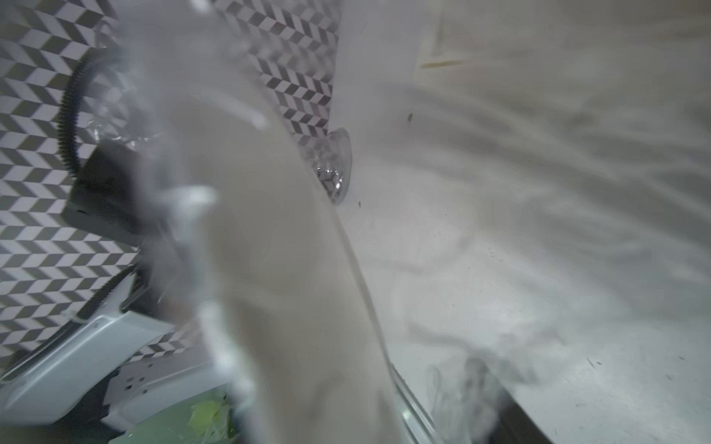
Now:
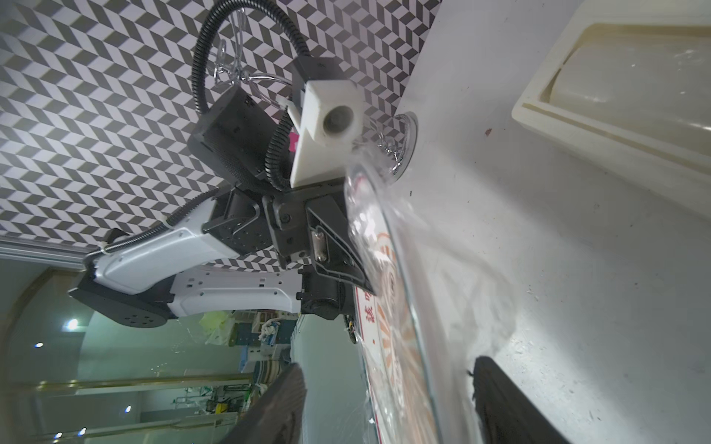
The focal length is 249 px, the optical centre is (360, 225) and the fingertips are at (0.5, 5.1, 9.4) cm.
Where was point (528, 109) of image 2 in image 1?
[427, 67]
